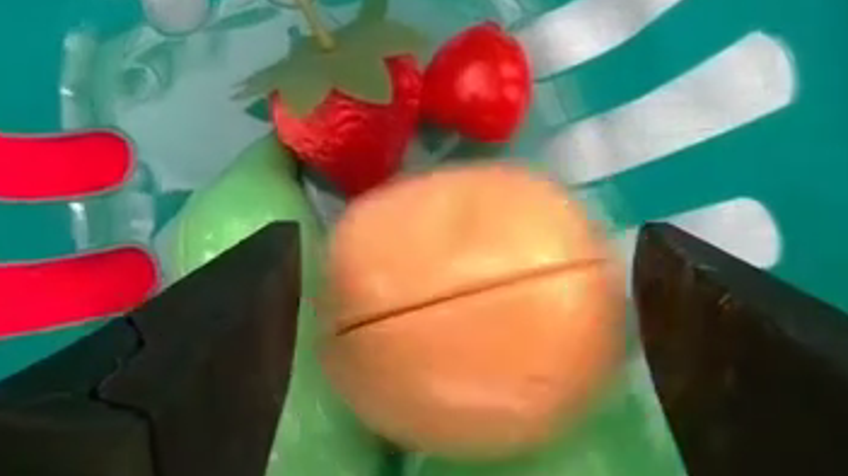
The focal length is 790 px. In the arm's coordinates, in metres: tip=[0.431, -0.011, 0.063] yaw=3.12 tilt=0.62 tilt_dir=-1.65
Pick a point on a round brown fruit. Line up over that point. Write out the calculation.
Round brown fruit: at (472, 310)
Spot straight below the gripper: (473, 258)
Gap right in the image ≈ -0.001 m
Gap up in the image ≈ -0.007 m
Image right, in the arm's axes = (cos(yaw), sin(yaw)) = (cos(3.12), sin(3.12)) = (-1.000, 0.022)
Image up, in the arm's axes = (-sin(yaw), cos(yaw)) = (-0.022, -1.000)
Move = gap right * image right + gap up * image up = -0.001 * (-1.000, 0.022) + (-0.007) * (-0.022, -1.000) = (0.001, 0.007) m
Target = tip + move = (0.431, -0.011) + (0.001, 0.007) = (0.432, -0.004) m
Distance to move = sqrt(0.001^2 + 0.007^2) = 0.007 m
Lined up already (within 0.02 m)? 0.007 < 0.02, so yes
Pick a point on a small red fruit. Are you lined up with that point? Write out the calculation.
Small red fruit: at (472, 83)
Spot straight below the gripper: (473, 258)
Gap right in the image ≈ 0.006 m
Gap up in the image ≈ 0.040 m
Image right, in the arm's axes = (cos(yaw), sin(yaw)) = (cos(3.12), sin(3.12)) = (-1.000, 0.022)
Image up, in the arm's axes = (-sin(yaw), cos(yaw)) = (-0.022, -1.000)
Move = gap right * image right + gap up * image up = 0.006 * (-1.000, 0.022) + 0.040 * (-0.022, -1.000) = (-0.007, -0.040) m
Target = tip + move = (0.431, -0.011) + (-0.007, -0.040) = (0.424, -0.051) m
Distance to move = sqrt((-0.007)^2 + (-0.040)^2) = 0.041 m
Lined up (within 0.02 m)? 0.041 >= 0.02, so no
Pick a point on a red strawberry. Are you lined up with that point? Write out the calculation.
Red strawberry: at (344, 131)
Spot straight below the gripper: (473, 258)
Gap right in the image ≈ -0.020 m
Gap up in the image ≈ 0.027 m
Image right, in the arm's axes = (cos(yaw), sin(yaw)) = (cos(3.12), sin(3.12)) = (-1.000, 0.022)
Image up, in the arm's axes = (-sin(yaw), cos(yaw)) = (-0.022, -1.000)
Move = gap right * image right + gap up * image up = -0.020 * (-1.000, 0.022) + 0.027 * (-0.022, -1.000) = (0.019, -0.027) m
Target = tip + move = (0.431, -0.011) + (0.019, -0.027) = (0.450, -0.038) m
Distance to move = sqrt(0.019^2 + (-0.027)^2) = 0.033 m
Lined up (within 0.02 m)? 0.033 >= 0.02, so no
